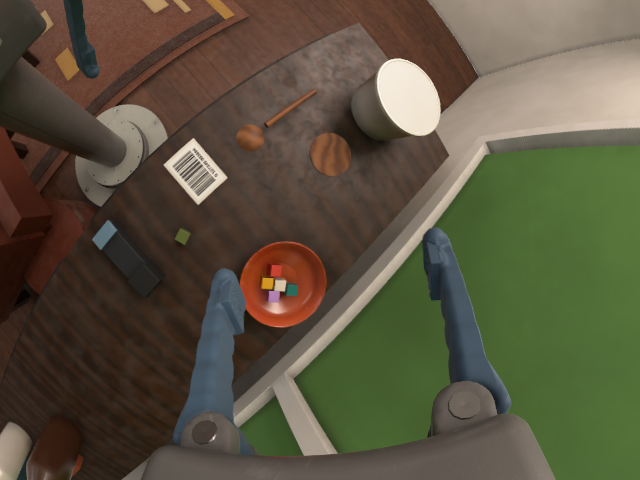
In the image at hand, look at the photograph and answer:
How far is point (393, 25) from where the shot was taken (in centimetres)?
154.1

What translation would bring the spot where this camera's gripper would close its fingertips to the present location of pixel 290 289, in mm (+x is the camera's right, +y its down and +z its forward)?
(-68, 84, 373)

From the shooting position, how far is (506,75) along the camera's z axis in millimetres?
1523

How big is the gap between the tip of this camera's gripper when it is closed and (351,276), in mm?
805

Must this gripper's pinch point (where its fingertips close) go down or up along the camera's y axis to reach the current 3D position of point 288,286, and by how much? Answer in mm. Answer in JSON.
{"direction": "down", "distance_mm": 77}

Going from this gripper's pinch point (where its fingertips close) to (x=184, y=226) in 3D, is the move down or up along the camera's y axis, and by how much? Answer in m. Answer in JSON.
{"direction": "up", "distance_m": 0.046}

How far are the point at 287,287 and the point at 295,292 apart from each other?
0.021 m

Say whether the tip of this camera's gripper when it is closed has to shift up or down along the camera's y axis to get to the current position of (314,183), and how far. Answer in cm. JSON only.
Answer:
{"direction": "up", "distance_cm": 14.3}

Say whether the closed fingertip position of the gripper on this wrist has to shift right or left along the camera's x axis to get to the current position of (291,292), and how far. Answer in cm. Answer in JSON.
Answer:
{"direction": "left", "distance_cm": 6.6}

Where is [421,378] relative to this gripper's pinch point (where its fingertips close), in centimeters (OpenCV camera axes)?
(18.2, 23.8, 25.0)

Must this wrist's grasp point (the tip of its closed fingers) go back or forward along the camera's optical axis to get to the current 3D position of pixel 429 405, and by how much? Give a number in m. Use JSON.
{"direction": "forward", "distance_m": 0.195}

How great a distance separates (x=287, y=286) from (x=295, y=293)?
0.079 ft

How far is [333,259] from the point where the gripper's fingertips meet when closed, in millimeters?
439

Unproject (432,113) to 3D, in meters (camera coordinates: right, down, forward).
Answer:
(0.256, -0.288, 0.523)

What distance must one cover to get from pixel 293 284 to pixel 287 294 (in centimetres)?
2.5

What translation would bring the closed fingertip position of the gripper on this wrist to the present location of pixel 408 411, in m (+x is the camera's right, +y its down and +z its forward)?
(0.150, 0.284, 0.211)

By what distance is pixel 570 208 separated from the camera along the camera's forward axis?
1.377 feet

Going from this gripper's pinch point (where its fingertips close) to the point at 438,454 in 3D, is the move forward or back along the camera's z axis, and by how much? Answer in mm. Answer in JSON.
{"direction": "back", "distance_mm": 138}

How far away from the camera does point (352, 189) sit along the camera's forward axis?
2.002ft

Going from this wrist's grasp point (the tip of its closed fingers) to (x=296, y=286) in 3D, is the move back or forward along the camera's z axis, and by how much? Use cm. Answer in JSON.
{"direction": "forward", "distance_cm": 37.7}
